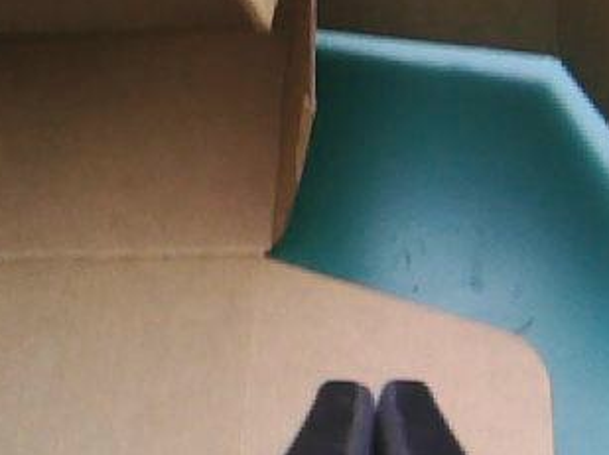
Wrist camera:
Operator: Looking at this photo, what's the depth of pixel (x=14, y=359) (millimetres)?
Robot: 328
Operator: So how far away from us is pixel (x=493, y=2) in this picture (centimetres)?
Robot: 34.0
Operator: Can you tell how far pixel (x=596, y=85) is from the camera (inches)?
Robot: 13.2
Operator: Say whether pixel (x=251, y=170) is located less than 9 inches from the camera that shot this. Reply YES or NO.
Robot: NO
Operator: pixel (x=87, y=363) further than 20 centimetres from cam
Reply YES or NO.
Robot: YES
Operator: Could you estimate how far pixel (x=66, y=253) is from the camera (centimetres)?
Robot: 34.3
